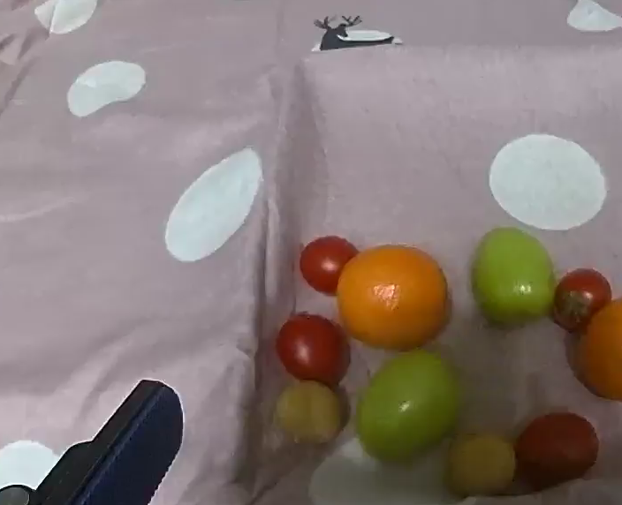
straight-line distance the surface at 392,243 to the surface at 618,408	13.6 cm
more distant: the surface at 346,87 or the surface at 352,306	the surface at 346,87
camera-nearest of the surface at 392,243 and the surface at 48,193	the surface at 392,243
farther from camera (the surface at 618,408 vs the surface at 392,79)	the surface at 392,79
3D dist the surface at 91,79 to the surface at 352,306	32.7 cm
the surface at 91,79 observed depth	41.3 cm
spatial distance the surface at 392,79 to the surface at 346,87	2.9 cm
